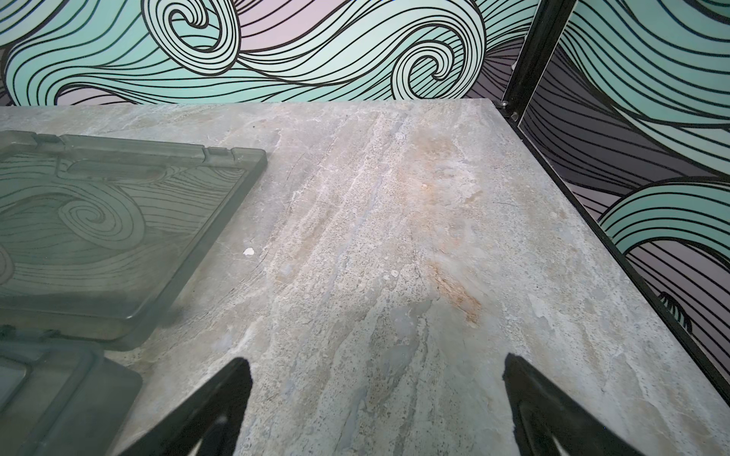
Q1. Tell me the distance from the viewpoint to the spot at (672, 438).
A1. The spot at (672, 438) sits about 14.5 cm away.

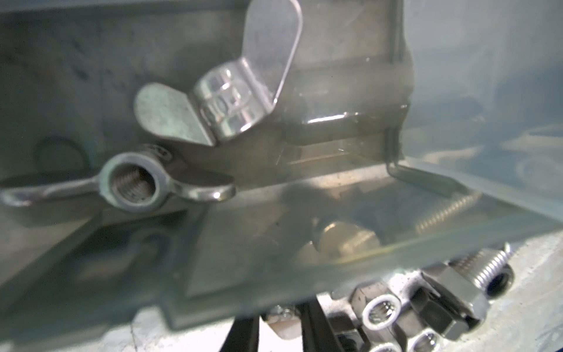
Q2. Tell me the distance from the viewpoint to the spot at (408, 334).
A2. The spot at (408, 334) sits about 10.9 cm away.

